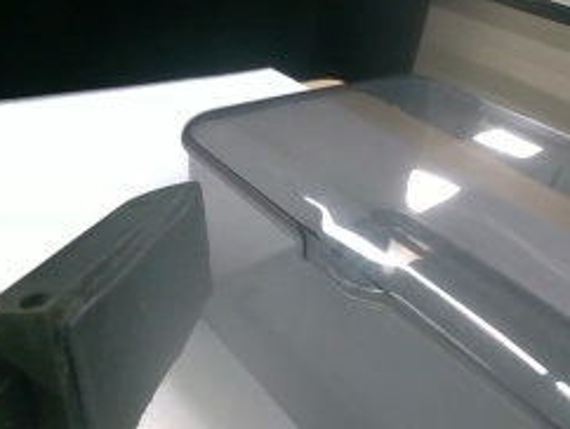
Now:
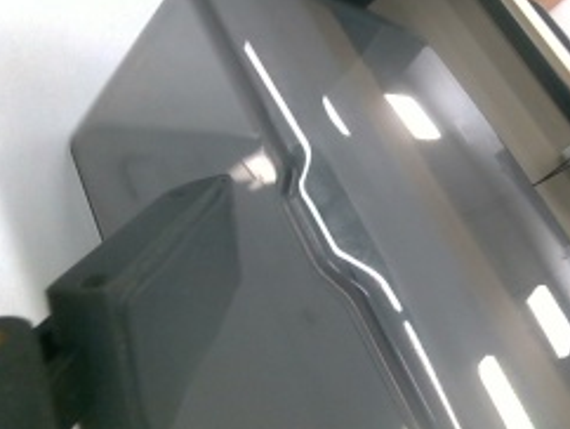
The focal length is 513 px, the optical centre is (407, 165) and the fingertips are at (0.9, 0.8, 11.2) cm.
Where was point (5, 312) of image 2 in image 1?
out of view
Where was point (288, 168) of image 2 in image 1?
[302, 235]
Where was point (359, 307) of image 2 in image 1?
[393, 309]
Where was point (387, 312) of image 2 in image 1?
[429, 303]
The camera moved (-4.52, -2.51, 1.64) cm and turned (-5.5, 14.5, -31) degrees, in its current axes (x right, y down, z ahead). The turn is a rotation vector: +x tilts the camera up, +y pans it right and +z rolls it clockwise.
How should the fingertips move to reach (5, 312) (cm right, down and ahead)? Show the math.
In image 1: out of view, so can't triangulate
Estimated depth ≈ 15.9 cm
Right of the camera = (x - centre x) * depth / focal length = (5 - 407) * 15.9 / 513 = -12.5 cm
Down from the camera = (y - centre y) * depth / focal length = (312 - 165) * 15.9 / 513 = 4.6 cm
From the fingertips = (right, down, depth) - fingertips = (-12.5, 4.6, 15.9) - (0.9, 0.8, 11.2) = (-13.4, 3.8, 4.7) cm
If I closed now, would that point be between the fingertips? no
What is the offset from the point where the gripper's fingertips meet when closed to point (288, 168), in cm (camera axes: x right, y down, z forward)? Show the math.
In image 1: (302, 235)
Lens distortion: small
Corrected for the turn = (302, 235) rotated by (5.5, -14.5, 31) degrees = (153, 85)
Parallax in x = 153 - 288 = -135 px
Pixels from centre = 153 - 407 = -254 px
Depth = (focal length * move right - pixels from centre * move ahead) / parallax = (513 * (-4.52) - (-254) * 1.64) / (-135) = (-2318.76 - (-416.56)) / (-135) = -1902.2 / (-135) = 14.1 cm
Right of the camera = (x - centre x) * depth / focal length = (288 - 407) * 14.1 / 513 = -3.3 cm
Down from the camera = (y - centre y) * depth / focal length = (168 - 165) * 14.1 / 513 = 0.1 cm
From the fingertips = (right, down, depth) - fingertips = (-3.3, 0.1, 14.1) - (0.9, 0.8, 11.2) = (-4.2, -0.7, 2.9) cm
If I closed now, would that point be between the fingertips? no
